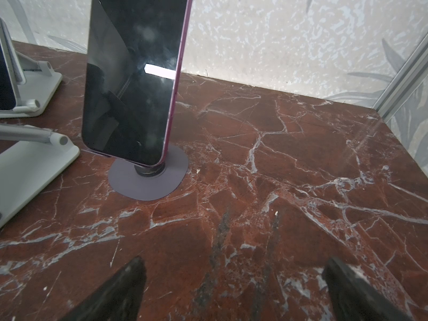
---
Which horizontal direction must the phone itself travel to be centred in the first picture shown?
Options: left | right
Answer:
right
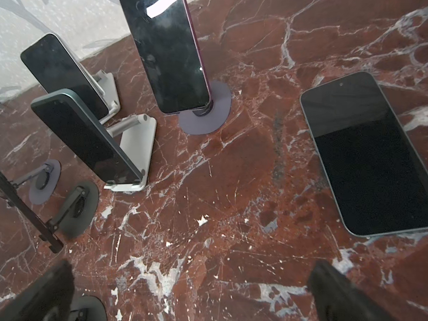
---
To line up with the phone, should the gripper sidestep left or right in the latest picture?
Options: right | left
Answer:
right
